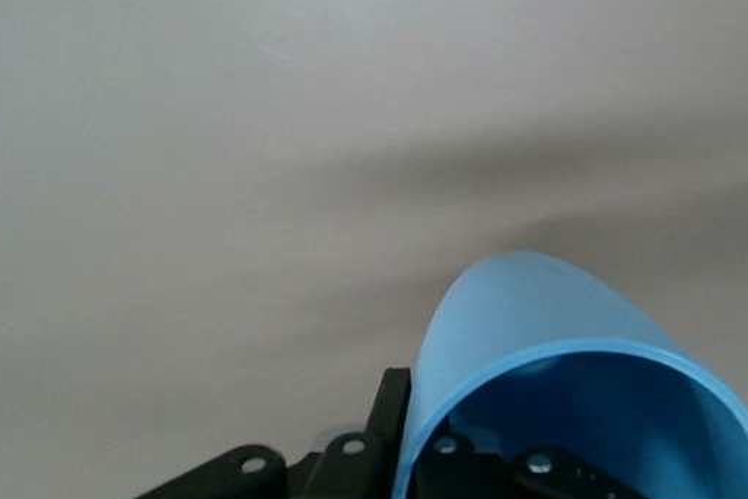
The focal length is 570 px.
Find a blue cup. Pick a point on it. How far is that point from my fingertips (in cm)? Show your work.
Where the fingertips would meet: at (413, 402), depth ~ 16.4 cm
Blue cup: at (537, 356), depth ~ 11.9 cm
Forward = object depth - fingertip depth = 11.9 - 16.4 = -4.5 cm
Right of the fingertips ~ 2.9 cm
Down from the fingertips ~ -2.7 cm
Straight-line distance = sqrt(forward**2 + right**2 + down**2) = sqrt((-4.5)**2 + 2.9**2 + (-2.7)**2) = 6.0 cm
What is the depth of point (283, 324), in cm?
31.8
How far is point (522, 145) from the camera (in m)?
0.291
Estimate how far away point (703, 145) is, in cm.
29.0
